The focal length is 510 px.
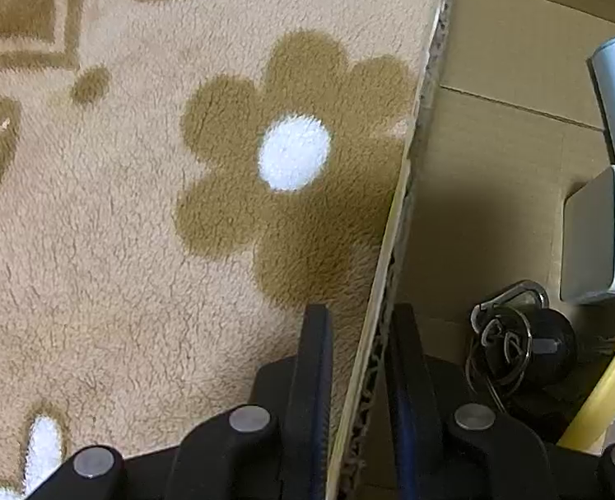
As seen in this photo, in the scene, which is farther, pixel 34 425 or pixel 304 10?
pixel 304 10

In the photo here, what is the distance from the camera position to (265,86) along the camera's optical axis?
22.6 cm

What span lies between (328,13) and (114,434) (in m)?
0.218

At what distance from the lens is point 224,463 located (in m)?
0.072

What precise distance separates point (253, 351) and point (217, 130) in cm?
9.8

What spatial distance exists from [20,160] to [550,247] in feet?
0.839

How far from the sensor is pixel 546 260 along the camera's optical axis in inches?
7.40

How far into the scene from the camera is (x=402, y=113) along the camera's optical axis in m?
0.212

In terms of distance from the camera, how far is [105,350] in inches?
7.90

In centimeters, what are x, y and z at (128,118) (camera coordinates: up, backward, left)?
(6.2, -23.1, 8.8)

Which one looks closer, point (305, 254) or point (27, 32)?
point (305, 254)

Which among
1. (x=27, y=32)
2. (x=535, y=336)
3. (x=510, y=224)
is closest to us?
(x=535, y=336)

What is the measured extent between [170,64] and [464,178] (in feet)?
0.504

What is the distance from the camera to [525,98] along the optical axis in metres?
0.203

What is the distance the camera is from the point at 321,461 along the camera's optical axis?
7.5 cm

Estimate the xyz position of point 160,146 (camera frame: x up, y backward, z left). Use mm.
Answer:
(46, -224, 68)

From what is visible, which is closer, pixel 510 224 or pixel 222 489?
pixel 222 489

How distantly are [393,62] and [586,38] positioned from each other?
10.0cm

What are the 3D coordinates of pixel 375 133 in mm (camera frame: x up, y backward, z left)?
(50, -211, -29)

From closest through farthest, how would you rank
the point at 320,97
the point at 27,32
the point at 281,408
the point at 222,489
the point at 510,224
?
the point at 222,489 < the point at 281,408 < the point at 510,224 < the point at 320,97 < the point at 27,32

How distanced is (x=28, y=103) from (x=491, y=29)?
248 mm

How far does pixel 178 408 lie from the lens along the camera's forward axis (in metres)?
0.191

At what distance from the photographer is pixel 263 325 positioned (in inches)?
7.72
